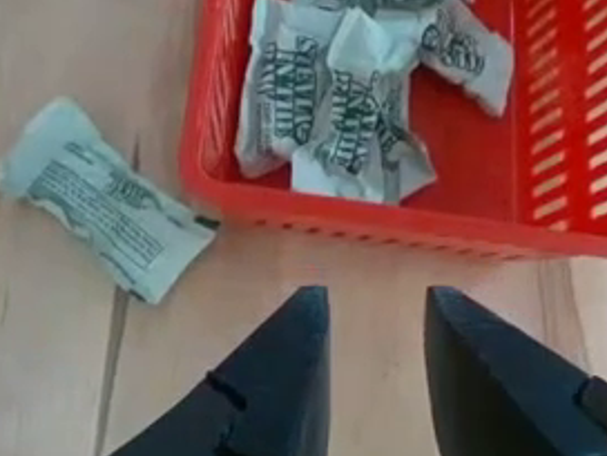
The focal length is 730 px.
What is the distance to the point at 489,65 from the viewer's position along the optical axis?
0.222 metres

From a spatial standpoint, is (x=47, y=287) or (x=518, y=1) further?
(x=518, y=1)

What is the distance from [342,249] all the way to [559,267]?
0.067m

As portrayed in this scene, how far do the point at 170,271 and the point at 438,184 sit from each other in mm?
81

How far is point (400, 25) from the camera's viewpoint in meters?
0.202

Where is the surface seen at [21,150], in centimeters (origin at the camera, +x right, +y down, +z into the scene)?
(-7.5, -2.1, 19.4)

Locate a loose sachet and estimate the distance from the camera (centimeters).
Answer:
(108, 195), 19.1 centimeters

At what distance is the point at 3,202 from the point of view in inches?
7.61

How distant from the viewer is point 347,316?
201 mm

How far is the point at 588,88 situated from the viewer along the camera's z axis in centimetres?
19.9

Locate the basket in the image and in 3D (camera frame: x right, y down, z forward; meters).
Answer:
(509, 27), at (0.068, -0.066, 0.236)

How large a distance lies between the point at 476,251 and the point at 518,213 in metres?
0.026

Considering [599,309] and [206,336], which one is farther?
[599,309]

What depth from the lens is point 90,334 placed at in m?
0.187

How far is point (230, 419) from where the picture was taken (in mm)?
67

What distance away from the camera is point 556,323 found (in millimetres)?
211

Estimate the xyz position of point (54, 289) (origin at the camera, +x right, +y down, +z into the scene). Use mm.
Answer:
(-64, 16, 189)

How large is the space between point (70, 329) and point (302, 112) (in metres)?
0.083

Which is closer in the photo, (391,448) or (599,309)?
(391,448)
